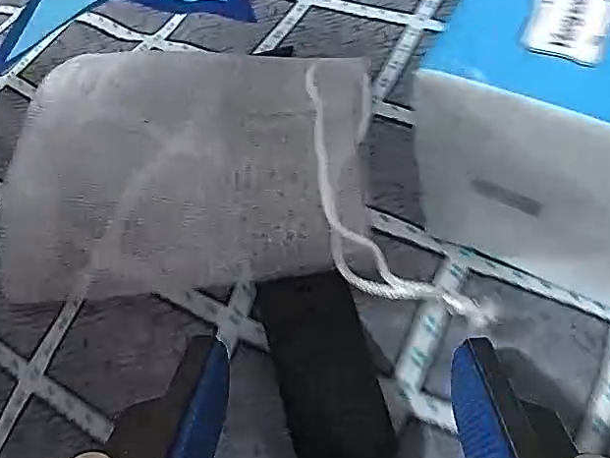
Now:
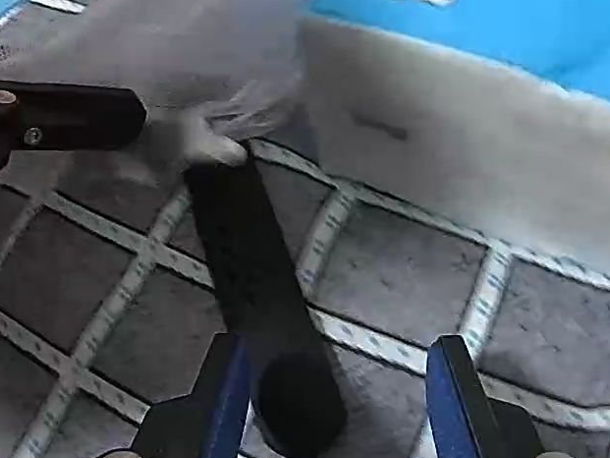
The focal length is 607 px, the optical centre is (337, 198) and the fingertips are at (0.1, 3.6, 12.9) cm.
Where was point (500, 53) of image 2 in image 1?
out of view
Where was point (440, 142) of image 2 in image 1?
[576, 216]
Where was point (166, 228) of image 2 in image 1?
[248, 297]
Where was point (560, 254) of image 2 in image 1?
out of view
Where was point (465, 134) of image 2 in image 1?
[606, 211]
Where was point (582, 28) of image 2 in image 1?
out of view
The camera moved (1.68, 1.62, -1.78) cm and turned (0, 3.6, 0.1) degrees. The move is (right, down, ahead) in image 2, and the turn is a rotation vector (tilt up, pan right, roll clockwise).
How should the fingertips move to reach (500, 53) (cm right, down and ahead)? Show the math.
Match in image 1: out of view, so can't triangulate
Depth by eye ~ 11.2 cm
Right of the camera ~ 3.1 cm
Down from the camera ~ -2.8 cm
Offset = (right, down, depth) - fingertips = (3.1, -2.8, 11.2) - (0.1, 3.6, 12.9) = (3.0, -6.4, -1.7) cm
Between the fingers? no
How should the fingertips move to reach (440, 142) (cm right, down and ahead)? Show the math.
Match in image 1: (576, 216)
Lens distortion: too large to triangulate
Depth by eye ~ 13.4 cm
Right of the camera = (x - centre x) * depth / focal length = (440 - 337) * 13.4 / 607 = 2.3 cm
Down from the camera = (y - centre y) * depth / focal length = (142 - 198) * 13.4 / 607 = -1.2 cm
Offset = (right, down, depth) - fingertips = (2.3, -1.2, 13.4) - (0.1, 3.6, 12.9) = (2.2, -4.8, 0.5) cm
Between the fingers? no
